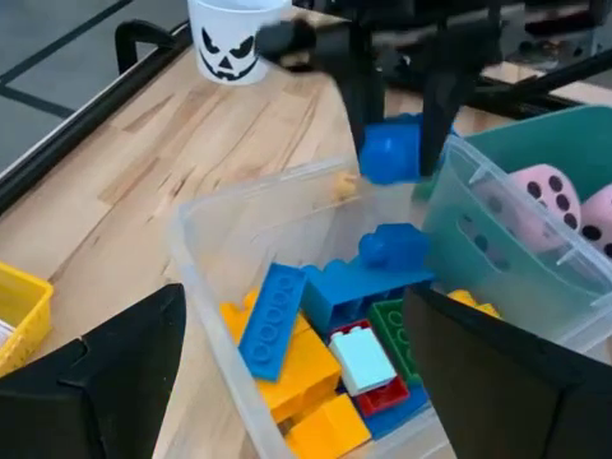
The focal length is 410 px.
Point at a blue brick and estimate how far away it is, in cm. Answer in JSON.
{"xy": [390, 149], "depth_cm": 23.2}
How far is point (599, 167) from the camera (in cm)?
47.9
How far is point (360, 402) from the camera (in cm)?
30.2
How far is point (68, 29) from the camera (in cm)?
237.1
